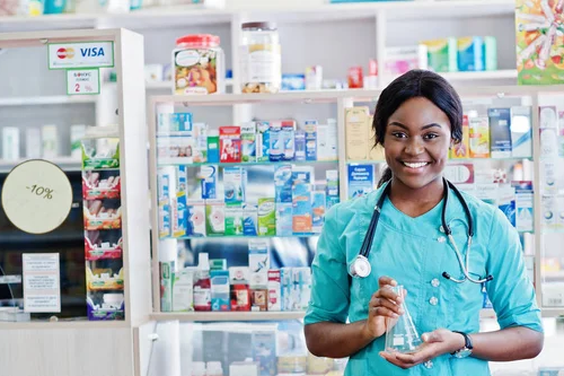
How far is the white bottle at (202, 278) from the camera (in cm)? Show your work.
Edge pixels: (202, 252), (201, 311)
True size ~ 23.8 cm
Size in the image = sqrt((202 - 201)**2 + (311 - 252)**2) = 59 px
Focal length ~ 950 px
Depth = focal length * true size / size in the image = 950 * 23.8 / 59 = 383.2 cm
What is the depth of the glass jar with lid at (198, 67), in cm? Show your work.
Edge pixels: (198, 34), (198, 94)
True size ~ 24.0 cm
Size in the image = 94 - 34 = 60 px
Depth = focal length * true size / size in the image = 950 * 24.0 / 60 = 380.0 cm
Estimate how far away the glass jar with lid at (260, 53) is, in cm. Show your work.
Edge pixels: (258, 21), (261, 92)
True size ~ 28.5 cm
Size in the image = sqrt((261 - 258)**2 + (92 - 21)**2) = 71 px
Depth = focal length * true size / size in the image = 950 * 28.5 / 71 = 381.3 cm
